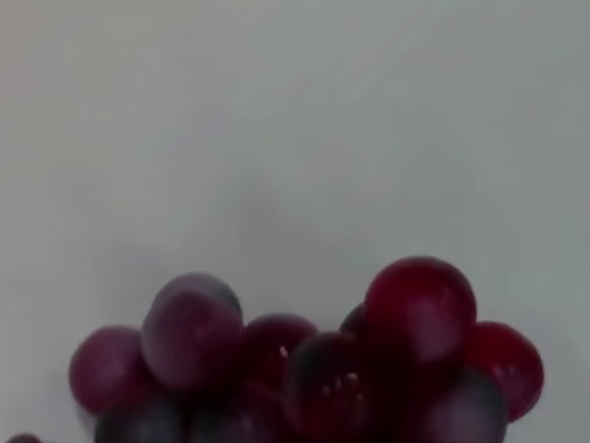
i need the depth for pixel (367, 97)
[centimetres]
It's about 27.3 cm away.
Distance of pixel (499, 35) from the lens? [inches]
I'd say 11.1 in.
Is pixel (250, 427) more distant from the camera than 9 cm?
yes
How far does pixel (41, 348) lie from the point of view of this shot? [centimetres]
24.6 cm.
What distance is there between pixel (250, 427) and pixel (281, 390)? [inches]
That's roughly 0.4 in.
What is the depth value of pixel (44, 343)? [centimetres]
About 24.6 cm from the camera.
